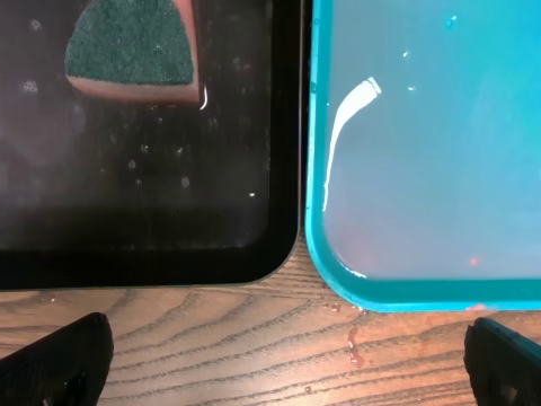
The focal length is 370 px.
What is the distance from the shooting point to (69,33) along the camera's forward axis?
17.3cm

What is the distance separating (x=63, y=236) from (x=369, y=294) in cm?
15.4

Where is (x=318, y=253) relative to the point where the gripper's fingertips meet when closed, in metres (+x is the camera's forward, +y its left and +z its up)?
(0.091, -0.020, 0.009)

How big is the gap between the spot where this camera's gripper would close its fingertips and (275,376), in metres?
0.121

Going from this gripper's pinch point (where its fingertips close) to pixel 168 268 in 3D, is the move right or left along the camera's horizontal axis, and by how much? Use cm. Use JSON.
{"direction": "left", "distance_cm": 5.3}

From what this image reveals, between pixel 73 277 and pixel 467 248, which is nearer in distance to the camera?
pixel 73 277

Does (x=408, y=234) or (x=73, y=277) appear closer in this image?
(x=73, y=277)

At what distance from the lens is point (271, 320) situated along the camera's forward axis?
0.197 metres

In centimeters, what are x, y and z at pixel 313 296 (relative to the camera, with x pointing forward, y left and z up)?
(19.8, -2.4, -5.1)

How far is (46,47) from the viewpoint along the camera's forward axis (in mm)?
172

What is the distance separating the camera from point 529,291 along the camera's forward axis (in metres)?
0.202

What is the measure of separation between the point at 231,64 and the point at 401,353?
0.604 feet

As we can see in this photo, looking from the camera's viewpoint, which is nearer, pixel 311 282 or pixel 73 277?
pixel 73 277

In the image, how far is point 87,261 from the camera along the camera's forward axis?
0.178 meters

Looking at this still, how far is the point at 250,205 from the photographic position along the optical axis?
0.188 m

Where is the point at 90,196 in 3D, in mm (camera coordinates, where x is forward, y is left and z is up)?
(180, 86, 3)

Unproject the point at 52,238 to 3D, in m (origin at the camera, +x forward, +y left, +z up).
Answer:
(0.179, 0.104, -0.017)

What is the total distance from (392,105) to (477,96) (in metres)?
0.051

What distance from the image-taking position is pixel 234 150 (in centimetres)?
18.5

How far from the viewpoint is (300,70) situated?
0.591 feet

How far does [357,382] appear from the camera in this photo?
0.676 ft

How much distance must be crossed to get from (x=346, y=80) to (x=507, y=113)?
0.097 meters

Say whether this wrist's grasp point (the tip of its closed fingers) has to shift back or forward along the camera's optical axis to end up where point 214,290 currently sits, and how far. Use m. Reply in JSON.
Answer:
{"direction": "forward", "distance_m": 0.097}

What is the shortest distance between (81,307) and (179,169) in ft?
0.275

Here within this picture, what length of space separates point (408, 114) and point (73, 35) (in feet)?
0.528
